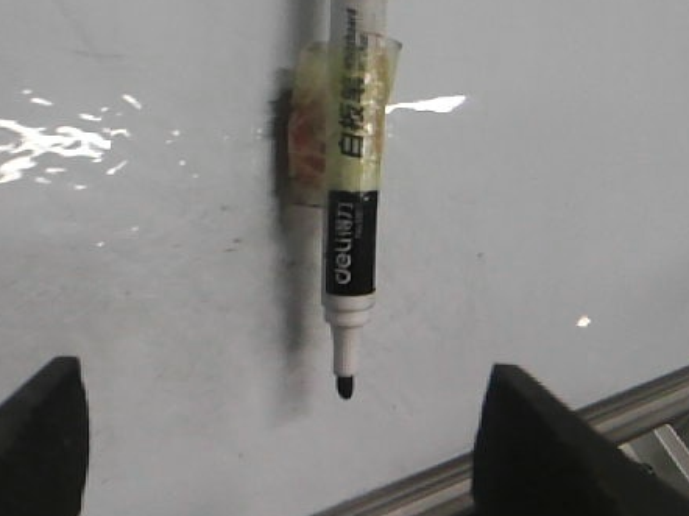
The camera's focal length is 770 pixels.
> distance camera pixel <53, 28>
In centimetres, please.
Around 17.2 centimeters.
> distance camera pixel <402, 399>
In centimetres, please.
Around 26.0 centimeters.
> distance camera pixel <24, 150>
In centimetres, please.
Around 17.4 centimeters.
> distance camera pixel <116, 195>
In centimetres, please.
Around 18.9 centimeters.
